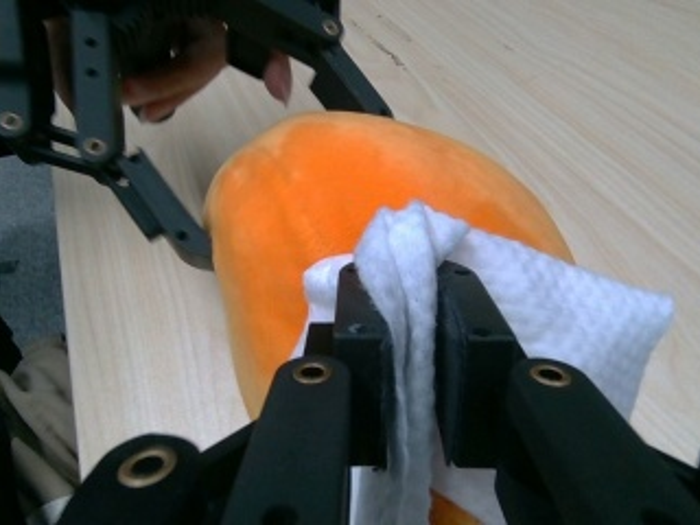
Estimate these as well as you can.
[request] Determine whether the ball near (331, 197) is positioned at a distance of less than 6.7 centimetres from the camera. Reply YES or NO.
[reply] NO
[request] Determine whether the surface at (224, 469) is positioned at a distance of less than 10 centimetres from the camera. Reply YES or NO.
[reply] YES
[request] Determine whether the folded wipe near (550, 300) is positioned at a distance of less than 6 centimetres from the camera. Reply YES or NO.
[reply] NO
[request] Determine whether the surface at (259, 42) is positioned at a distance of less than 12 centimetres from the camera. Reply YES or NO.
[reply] NO
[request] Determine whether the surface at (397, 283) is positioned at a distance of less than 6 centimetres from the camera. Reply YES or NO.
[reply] NO
